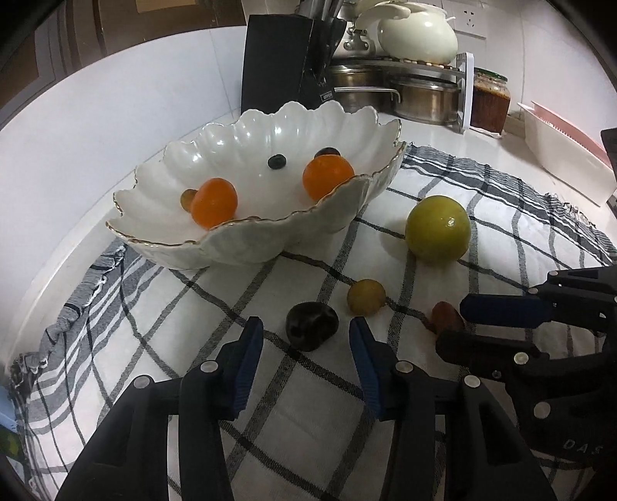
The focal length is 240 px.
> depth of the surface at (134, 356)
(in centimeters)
13.7
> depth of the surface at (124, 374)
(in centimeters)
12.6
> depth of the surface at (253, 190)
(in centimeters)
24.4
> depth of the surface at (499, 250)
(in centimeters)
15.2
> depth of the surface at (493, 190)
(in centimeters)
20.5
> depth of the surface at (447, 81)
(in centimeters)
29.0
